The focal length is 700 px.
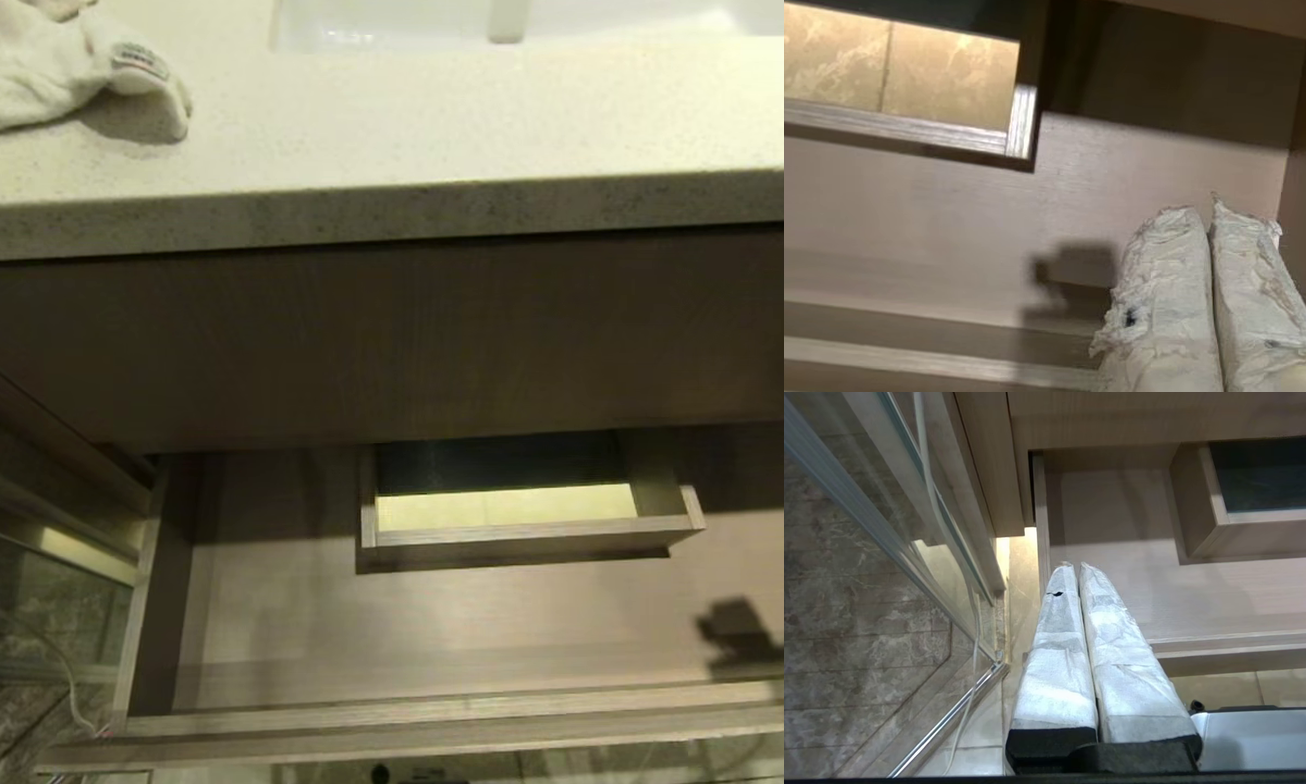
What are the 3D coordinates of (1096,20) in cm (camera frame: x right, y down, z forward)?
(5.2, -16.6, 68.9)

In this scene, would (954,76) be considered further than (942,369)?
Yes

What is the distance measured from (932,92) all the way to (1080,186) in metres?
0.324

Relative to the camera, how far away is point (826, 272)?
69.2 cm

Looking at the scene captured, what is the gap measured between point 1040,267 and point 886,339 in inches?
6.48

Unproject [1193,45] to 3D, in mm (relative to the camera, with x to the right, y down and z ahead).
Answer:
(146, -146, 687)

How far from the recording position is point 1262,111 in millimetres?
690

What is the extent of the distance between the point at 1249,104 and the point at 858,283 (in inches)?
16.47

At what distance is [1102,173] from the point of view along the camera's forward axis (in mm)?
691

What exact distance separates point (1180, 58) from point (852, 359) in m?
0.405

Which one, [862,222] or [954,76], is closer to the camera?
[862,222]

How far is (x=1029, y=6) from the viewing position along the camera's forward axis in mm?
575

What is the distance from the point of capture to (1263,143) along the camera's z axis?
0.691 m

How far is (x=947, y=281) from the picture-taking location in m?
0.694

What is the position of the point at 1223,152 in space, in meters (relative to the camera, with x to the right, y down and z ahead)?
(0.179, -0.043, 0.692)

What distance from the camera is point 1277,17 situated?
0.443 meters

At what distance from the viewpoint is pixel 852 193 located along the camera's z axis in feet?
2.257

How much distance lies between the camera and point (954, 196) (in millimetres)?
690

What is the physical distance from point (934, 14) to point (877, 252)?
23.5 centimetres

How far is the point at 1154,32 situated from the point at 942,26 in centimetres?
20.8
